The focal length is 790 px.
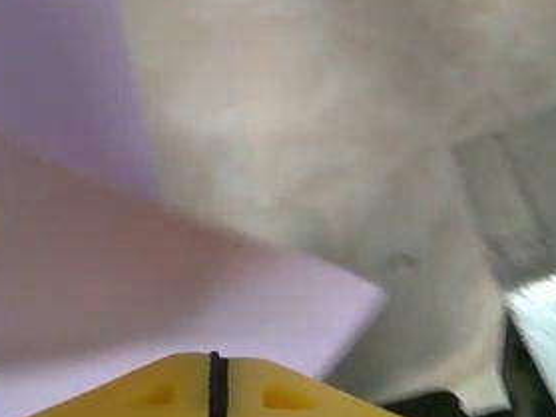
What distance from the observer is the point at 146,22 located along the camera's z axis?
0.13 meters

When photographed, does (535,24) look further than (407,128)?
Yes

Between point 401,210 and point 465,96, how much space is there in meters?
0.04

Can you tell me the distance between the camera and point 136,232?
0.14m

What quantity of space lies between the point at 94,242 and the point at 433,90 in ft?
0.34

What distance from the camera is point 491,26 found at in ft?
0.69

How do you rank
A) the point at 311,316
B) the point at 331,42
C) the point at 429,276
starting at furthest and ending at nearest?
the point at 429,276 → the point at 311,316 → the point at 331,42

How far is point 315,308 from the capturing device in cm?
18.9

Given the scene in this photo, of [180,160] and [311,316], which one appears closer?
[180,160]

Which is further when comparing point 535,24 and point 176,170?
point 535,24

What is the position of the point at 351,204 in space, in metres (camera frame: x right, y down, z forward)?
(0.017, -0.001, 0.188)

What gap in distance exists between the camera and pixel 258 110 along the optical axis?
0.15m

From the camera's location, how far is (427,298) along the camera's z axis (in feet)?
0.76

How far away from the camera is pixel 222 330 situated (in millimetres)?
164

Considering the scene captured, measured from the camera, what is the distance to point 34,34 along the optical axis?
0.372 ft

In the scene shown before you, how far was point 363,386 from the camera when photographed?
0.22m

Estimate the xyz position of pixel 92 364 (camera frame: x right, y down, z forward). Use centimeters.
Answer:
(-3.3, 2.7, 14.0)

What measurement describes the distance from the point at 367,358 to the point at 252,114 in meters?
0.09

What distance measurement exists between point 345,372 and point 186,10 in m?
0.11

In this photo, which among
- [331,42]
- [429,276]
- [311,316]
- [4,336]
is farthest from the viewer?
[429,276]

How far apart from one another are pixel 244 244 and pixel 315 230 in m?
0.02

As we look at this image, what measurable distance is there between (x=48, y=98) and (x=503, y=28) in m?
0.14

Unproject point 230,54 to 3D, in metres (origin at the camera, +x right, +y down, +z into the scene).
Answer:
(-0.009, -0.029, 0.144)
